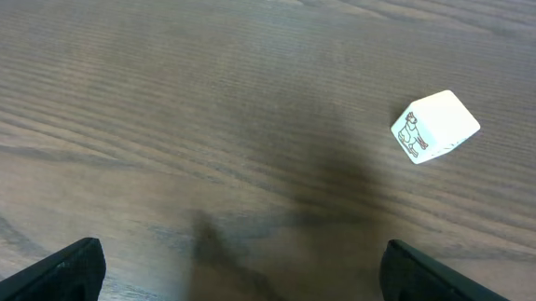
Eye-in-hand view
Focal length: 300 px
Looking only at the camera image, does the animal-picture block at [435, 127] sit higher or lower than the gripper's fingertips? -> Higher.
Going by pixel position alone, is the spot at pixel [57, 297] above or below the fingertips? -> Below.
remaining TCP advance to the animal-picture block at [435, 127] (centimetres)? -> 9.0 centimetres.
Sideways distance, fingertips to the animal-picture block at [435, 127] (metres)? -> 0.113 metres to the right.
